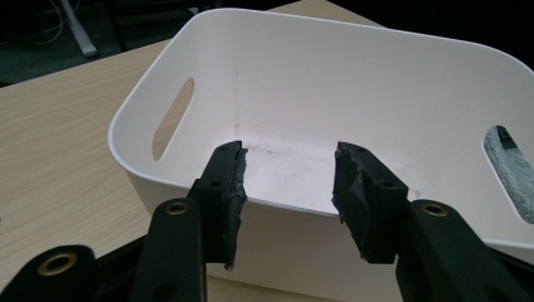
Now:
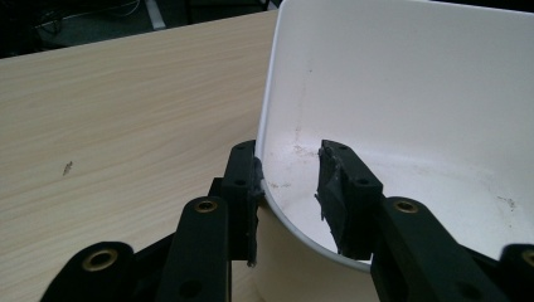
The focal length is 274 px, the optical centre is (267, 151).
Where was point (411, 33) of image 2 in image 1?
[314, 49]
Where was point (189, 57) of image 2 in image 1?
[121, 87]
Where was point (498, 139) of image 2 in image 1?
[402, 127]
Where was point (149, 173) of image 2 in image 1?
[93, 211]
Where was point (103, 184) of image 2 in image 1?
[44, 232]
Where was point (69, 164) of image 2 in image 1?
[1, 219]
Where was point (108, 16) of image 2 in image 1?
[28, 45]
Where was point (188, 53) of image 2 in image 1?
[119, 83]
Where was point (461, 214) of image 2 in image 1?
hidden
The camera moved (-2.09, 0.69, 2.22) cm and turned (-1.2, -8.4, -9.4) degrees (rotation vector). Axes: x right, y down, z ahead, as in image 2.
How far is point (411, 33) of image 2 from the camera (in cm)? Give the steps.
Same point in image 1: (314, 49)
Lens distortion: small
Without the rotation = (314, 49) rotated by (1.2, 8.4, 9.4) degrees = (375, 51)
Shift in x = 375 - 411 = -36 px
Pixels from centre = 375 - 267 = 108 px
Depth = (focal length · move right - pixels from centre · move ahead) / shift = (274 · (-2.09) - 108 · 2.22) / (-36) = (-572.66 - 239.76) / (-36) = -812.42 / (-36) = 22.6 cm
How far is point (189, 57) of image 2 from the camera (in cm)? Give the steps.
Same point in image 1: (121, 87)
Lens distortion: small
Without the rotation = (121, 87) rotated by (1.2, 8.4, 9.4) degrees = (180, 66)
Shift in x = 180 - 189 = -9 px, too small to triangulate
Depth by eye ≈ 38.2 cm
